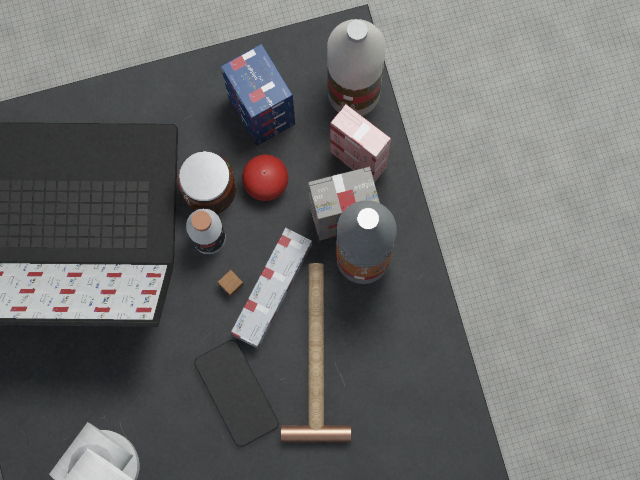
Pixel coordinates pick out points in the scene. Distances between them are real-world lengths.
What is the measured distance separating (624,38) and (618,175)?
1.020ft

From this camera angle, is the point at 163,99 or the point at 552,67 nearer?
the point at 163,99

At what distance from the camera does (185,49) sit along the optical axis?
3.167 meters

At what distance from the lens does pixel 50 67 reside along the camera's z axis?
3161mm

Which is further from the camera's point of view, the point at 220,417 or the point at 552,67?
the point at 552,67

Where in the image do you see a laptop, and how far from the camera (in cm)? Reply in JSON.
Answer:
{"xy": [86, 223], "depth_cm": 234.6}

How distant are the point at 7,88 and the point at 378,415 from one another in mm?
1310

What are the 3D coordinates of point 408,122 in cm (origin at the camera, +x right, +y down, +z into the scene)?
(19.3, -25.6, 313.2)

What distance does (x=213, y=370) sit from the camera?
2304 mm

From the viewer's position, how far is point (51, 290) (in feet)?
7.328

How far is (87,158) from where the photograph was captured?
2368 mm

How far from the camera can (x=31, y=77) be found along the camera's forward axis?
3157mm

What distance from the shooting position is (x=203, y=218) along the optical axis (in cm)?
221.4

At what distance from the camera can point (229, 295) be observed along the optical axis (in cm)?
232.8

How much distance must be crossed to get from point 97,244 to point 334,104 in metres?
0.451

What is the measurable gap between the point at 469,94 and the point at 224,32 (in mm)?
557

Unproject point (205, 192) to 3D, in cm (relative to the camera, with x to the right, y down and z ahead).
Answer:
(-18.1, -7.5, 226.6)
